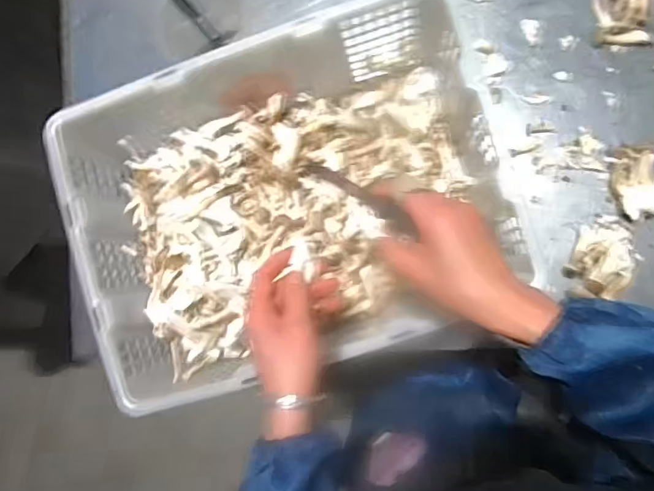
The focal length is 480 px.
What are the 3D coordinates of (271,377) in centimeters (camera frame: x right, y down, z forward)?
(-4.4, 10.6, 38.5)

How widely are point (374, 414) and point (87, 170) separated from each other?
0.45 metres

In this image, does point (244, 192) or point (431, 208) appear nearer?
point (431, 208)

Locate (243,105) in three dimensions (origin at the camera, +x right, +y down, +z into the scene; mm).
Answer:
(-107, -180, 636)

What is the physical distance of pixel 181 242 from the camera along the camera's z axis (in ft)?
2.02

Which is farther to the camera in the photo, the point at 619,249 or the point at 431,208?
the point at 619,249

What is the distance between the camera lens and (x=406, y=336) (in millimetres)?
483

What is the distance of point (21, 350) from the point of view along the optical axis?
1604 millimetres

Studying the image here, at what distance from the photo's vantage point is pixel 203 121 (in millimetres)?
643

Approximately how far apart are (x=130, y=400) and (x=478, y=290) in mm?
414

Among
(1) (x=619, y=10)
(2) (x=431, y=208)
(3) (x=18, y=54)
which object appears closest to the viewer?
(2) (x=431, y=208)

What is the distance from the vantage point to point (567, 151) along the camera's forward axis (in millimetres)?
618

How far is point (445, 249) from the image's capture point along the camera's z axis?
0.34m

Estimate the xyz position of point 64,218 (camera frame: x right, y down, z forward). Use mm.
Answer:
(-294, -30, 562)

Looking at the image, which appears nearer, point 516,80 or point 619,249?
point 619,249

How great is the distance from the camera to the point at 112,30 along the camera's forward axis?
0.78 metres

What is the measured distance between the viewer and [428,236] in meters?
0.35

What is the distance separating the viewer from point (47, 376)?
1.67m

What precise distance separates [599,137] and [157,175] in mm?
589

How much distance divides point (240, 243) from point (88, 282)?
0.17m

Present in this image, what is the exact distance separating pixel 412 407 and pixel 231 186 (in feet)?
1.13

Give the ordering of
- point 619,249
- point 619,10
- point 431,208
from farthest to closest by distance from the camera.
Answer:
point 619,10 > point 619,249 > point 431,208

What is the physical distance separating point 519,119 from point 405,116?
153 mm
